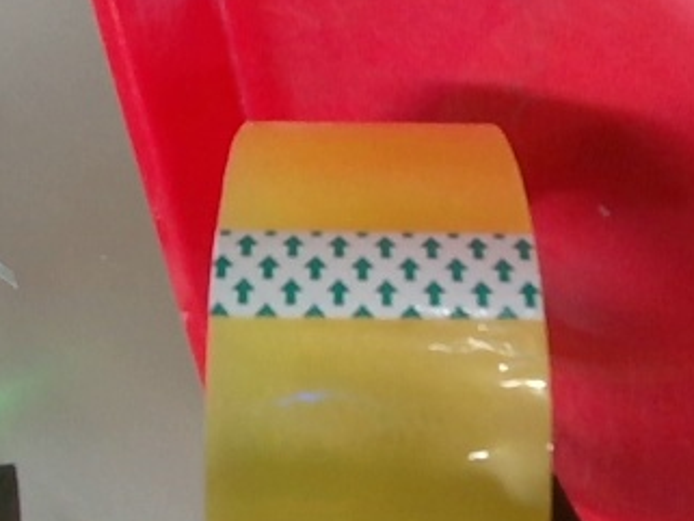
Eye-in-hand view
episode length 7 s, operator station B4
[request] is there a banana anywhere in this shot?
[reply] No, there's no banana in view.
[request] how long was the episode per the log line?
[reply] 7 s
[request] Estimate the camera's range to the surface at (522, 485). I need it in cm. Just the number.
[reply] 12.1
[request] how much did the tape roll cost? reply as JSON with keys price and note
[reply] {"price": null, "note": "can't tell the price from a photo"}
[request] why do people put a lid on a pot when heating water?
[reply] A lid keeps heat and steam in, so the water boils faster.
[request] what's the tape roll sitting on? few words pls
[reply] A red surface
